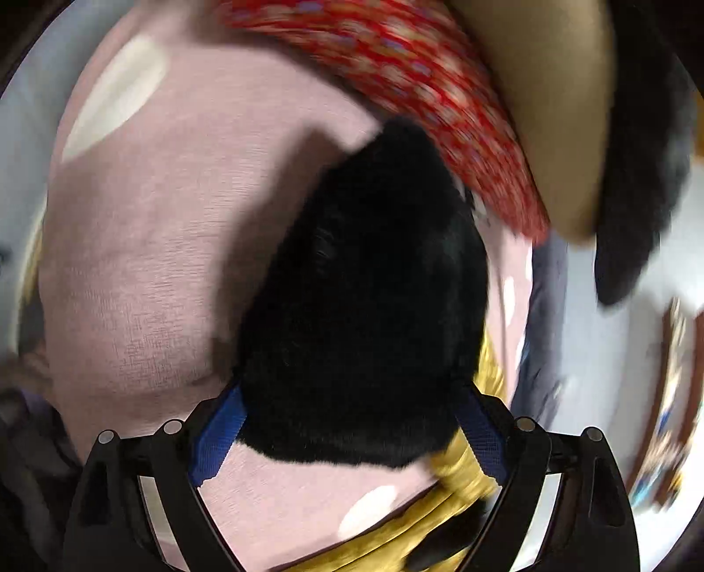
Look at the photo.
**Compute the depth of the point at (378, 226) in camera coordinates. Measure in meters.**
0.116 m

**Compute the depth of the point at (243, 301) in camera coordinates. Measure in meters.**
0.127 m

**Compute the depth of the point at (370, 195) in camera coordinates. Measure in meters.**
0.117 m

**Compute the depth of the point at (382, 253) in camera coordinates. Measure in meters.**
0.114 m

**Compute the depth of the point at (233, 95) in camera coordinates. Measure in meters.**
0.106 m

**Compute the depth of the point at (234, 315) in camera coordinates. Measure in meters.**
0.124 m

